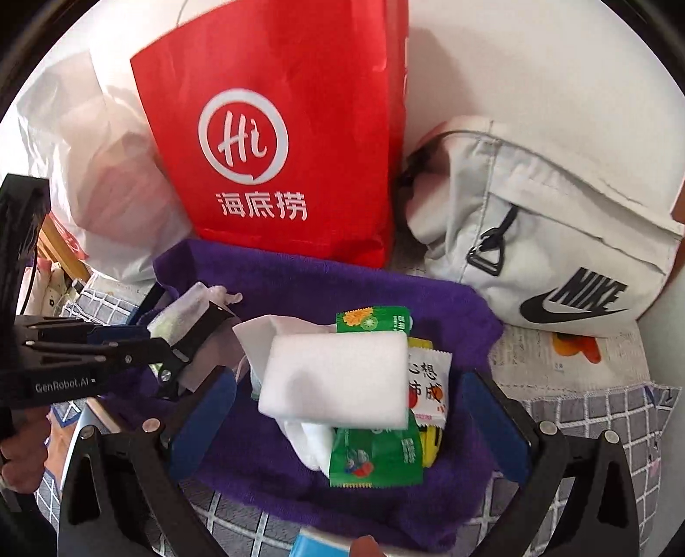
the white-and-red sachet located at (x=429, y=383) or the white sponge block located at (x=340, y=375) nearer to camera white sponge block
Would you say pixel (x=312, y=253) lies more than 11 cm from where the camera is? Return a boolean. true
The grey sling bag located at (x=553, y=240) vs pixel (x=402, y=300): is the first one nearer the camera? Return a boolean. true
